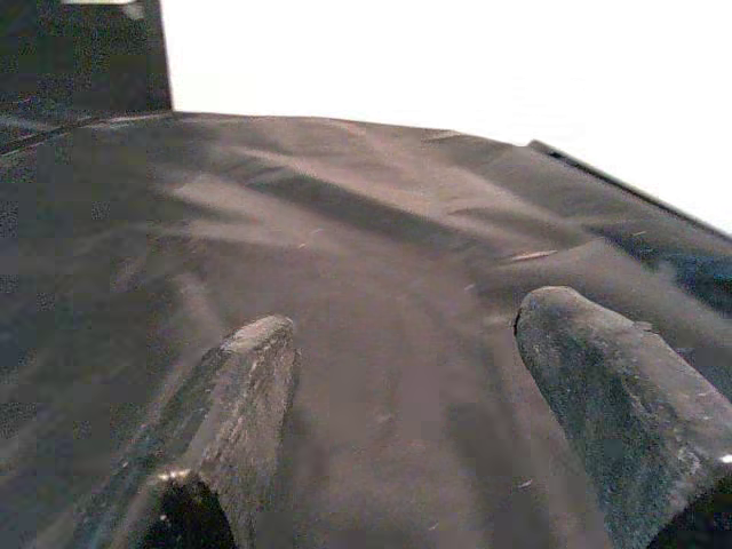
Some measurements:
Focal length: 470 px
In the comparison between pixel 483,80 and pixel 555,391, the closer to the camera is pixel 555,391.
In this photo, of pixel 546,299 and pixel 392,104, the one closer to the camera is pixel 546,299.
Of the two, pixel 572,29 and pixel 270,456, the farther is pixel 572,29.
